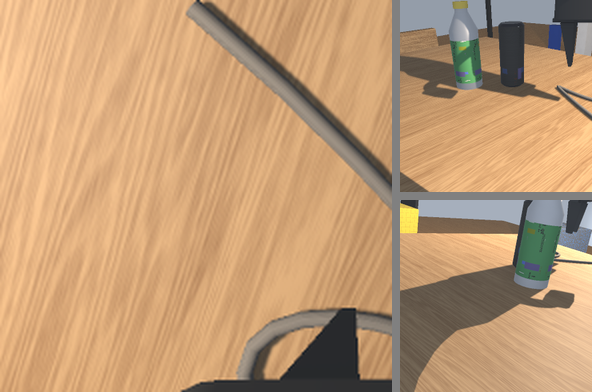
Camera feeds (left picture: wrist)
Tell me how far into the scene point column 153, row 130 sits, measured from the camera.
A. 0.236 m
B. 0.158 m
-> A.
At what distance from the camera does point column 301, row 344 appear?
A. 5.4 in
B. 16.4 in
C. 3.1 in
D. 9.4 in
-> D.
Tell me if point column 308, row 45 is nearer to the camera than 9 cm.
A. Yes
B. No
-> B.
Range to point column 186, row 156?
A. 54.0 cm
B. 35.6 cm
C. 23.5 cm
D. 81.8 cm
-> C.
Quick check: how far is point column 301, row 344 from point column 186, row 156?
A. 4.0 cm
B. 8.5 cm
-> B.
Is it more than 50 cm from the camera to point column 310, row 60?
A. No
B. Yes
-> A.
